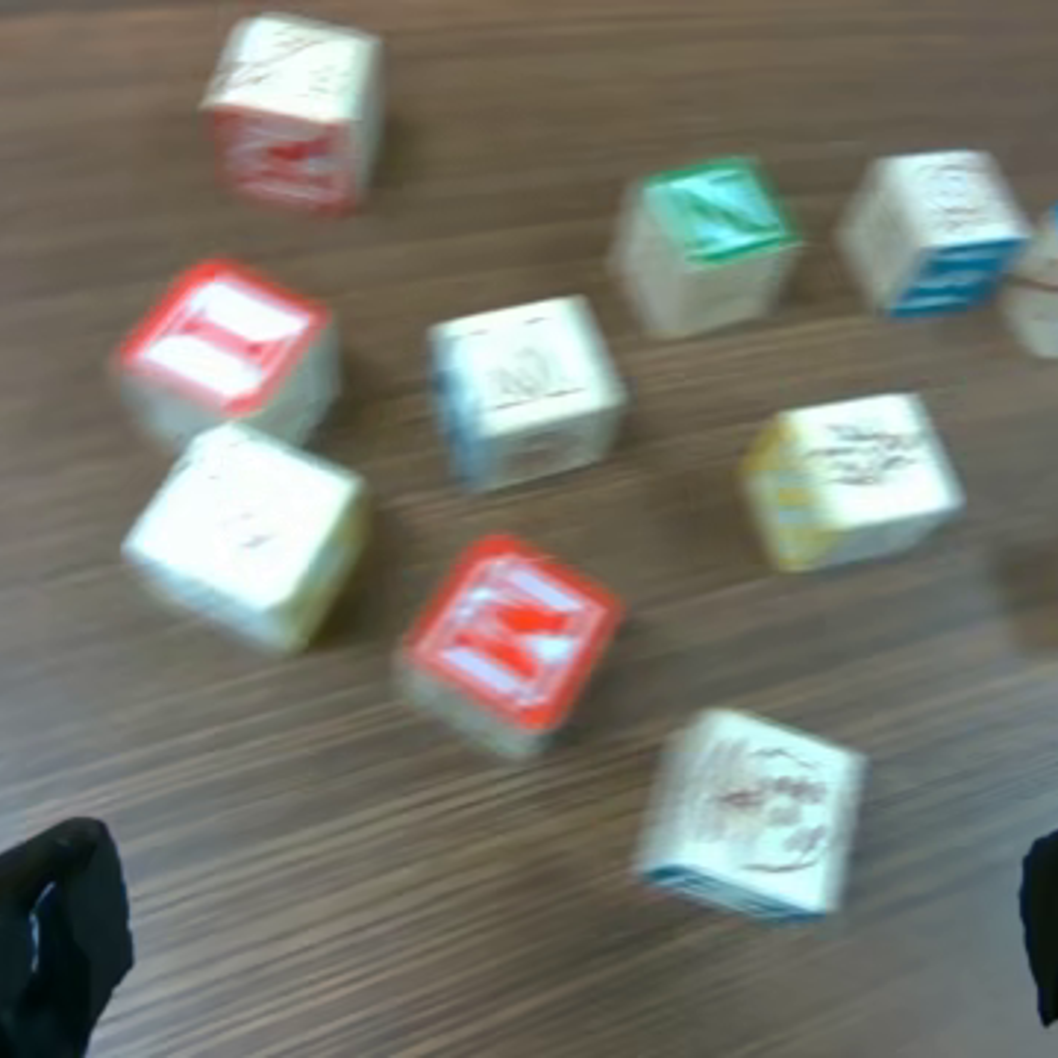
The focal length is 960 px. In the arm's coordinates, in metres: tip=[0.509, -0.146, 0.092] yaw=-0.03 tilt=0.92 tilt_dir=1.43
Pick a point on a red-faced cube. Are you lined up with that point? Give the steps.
Red-faced cube: pixel (509, 636)
Spot straight below the gripper: (511, 928)
Gap right in the picture ~ -0.005 m
Gap up in the picture ~ 0.049 m
Picture right, in the arm's axes = (cos(yaw), sin(yaw)) = (cos(-0.03), sin(-0.03)) = (1.000, -0.030)
Picture up, in the arm's axes = (-sin(yaw), cos(yaw)) = (0.030, 1.000)
Move = gap right * picture right + gap up * picture up = -0.005 * (1.000, -0.030) + 0.049 * (0.030, 1.000) = (-0.004, 0.049) m
New position = tip + move = (0.509, -0.146) + (-0.004, 0.049) = (0.505, -0.097) m
Length of the move = sqrt((-0.004)**2 + 0.049**2) = 0.049 m
Lined up (within 0.02 m)? 0.049 >= 0.02, so no
